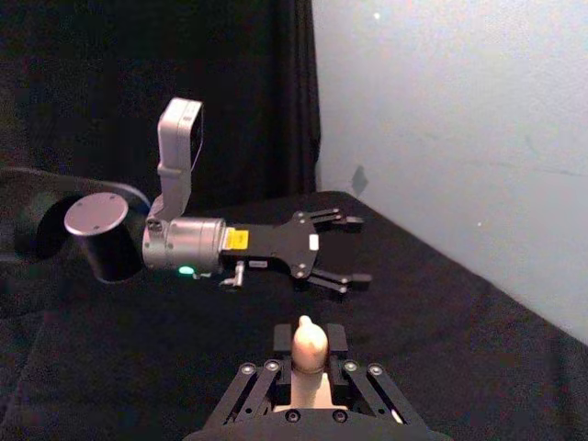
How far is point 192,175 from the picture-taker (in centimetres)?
91.9

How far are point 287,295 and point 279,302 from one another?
0.02m

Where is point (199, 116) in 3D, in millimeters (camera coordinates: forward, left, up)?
(277, 71, 80)

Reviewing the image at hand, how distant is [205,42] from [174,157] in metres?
0.67

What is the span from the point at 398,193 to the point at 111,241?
0.51m

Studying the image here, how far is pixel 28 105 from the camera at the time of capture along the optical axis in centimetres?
74.9

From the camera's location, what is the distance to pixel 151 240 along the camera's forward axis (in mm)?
343

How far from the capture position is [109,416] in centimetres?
33.2

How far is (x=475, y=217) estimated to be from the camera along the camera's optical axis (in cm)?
52.3

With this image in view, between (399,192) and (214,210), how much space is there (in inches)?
15.82

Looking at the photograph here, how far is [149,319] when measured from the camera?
462 mm

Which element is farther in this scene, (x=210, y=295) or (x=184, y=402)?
(x=210, y=295)

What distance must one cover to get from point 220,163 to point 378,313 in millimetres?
618

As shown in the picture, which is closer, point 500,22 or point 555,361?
point 555,361

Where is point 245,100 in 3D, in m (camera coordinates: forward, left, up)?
(0.900, 0.116, 0.300)

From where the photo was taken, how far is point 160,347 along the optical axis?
1.362ft

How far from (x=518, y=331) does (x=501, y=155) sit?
21.8 centimetres

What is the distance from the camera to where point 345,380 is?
0.13 metres

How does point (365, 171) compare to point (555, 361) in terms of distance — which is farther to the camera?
point (365, 171)

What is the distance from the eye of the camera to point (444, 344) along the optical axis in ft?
1.33

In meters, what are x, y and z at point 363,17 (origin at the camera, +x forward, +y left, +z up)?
(0.676, -0.134, 0.382)

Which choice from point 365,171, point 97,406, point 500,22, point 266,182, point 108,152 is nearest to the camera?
point 97,406

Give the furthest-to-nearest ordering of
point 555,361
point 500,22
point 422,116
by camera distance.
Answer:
point 422,116
point 500,22
point 555,361
